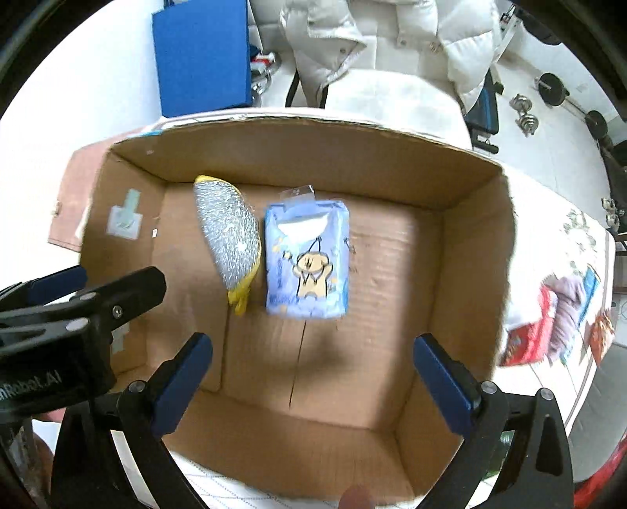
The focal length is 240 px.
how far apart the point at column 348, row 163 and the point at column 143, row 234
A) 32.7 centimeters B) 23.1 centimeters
B) 23.1 centimeters
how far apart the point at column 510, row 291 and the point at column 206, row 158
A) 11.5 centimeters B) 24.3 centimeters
B) 24.3 centimeters
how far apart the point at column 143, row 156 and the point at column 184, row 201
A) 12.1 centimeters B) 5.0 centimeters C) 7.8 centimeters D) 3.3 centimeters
C) 7.8 centimeters
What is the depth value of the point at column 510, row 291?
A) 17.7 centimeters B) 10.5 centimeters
B) 10.5 centimeters
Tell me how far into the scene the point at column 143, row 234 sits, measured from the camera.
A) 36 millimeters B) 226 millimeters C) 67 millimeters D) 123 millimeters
B) 226 millimeters
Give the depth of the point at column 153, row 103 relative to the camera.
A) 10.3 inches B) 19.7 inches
B) 19.7 inches
